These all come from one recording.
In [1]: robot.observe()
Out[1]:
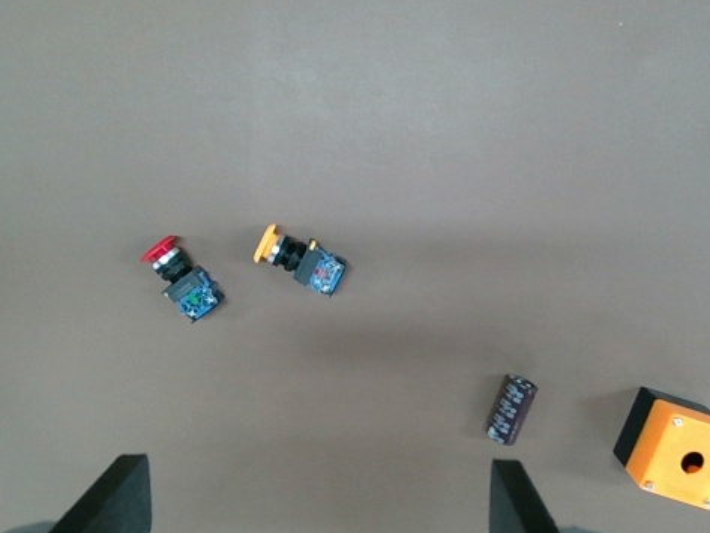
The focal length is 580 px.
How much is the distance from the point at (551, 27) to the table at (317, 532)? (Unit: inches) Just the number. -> 21.3
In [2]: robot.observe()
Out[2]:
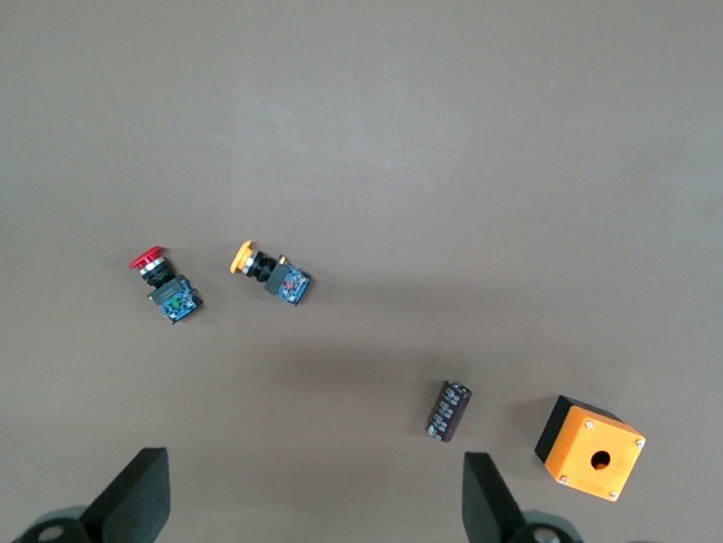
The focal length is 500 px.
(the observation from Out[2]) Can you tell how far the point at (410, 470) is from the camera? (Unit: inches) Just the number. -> 22.9
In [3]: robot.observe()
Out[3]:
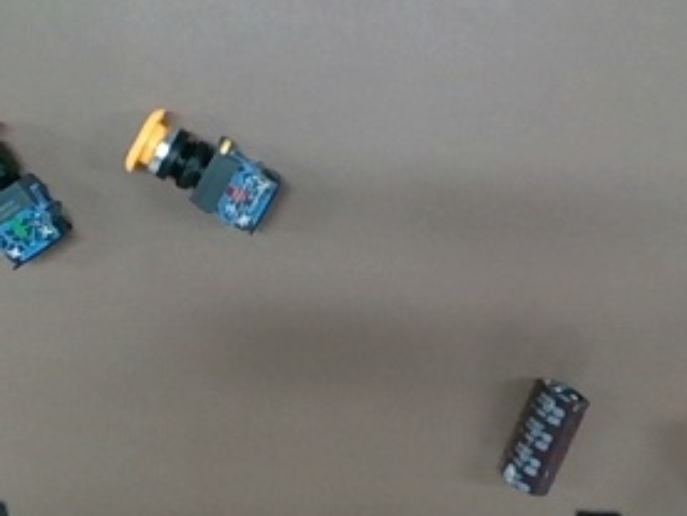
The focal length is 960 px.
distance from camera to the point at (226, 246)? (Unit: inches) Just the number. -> 21.8
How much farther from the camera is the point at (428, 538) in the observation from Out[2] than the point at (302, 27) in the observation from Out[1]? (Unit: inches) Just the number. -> 3.2
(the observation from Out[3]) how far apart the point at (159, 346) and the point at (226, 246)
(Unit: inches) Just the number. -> 2.8
